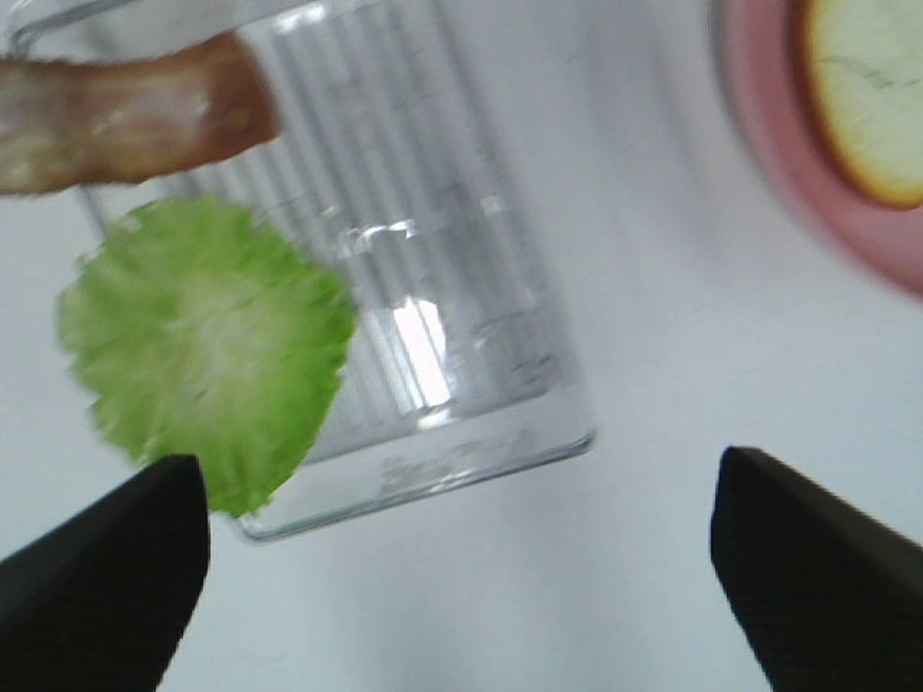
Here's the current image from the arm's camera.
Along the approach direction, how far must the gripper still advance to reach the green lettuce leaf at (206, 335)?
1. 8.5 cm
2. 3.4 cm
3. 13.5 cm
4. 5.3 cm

3. 13.5 cm

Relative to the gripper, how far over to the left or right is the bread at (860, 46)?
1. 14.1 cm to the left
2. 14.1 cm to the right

2. 14.1 cm to the right

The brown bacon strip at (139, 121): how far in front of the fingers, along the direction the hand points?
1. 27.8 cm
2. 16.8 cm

2. 16.8 cm

